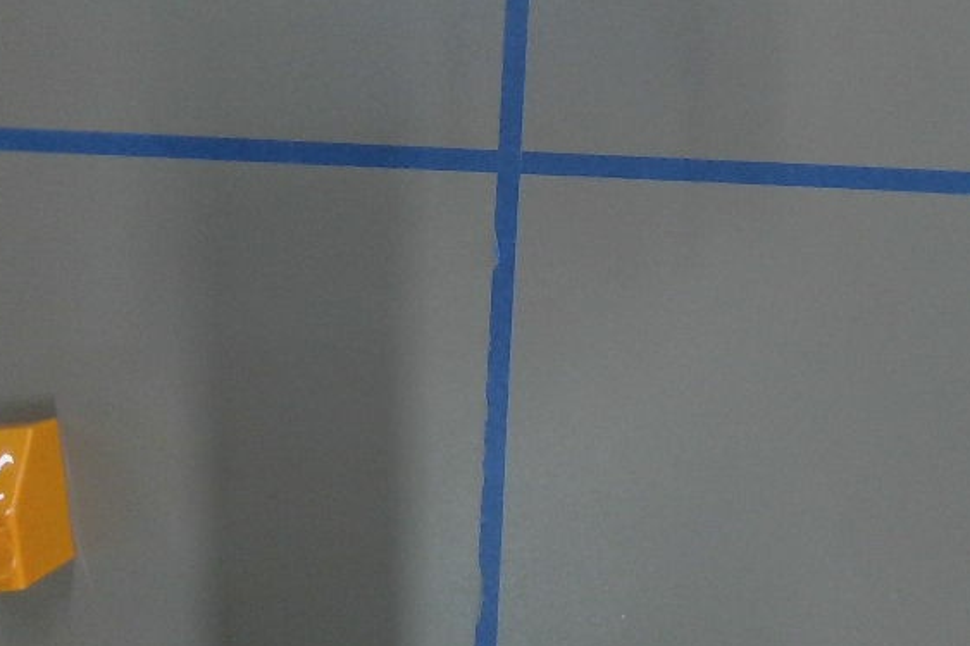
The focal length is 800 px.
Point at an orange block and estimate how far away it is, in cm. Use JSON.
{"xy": [19, 500], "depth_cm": 32.1}
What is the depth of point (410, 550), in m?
0.35
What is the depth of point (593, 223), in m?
0.35
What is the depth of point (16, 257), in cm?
34.7
